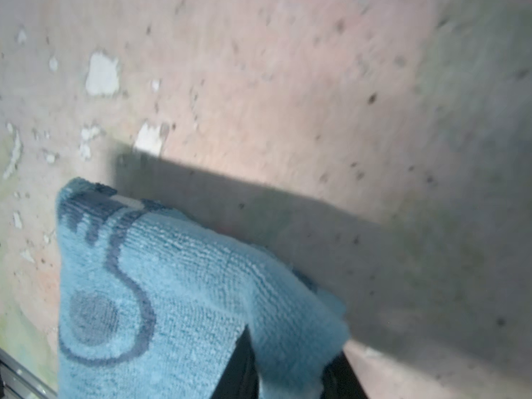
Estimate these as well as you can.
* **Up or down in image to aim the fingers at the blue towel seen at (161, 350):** down
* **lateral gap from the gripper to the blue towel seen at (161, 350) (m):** left: 0.053
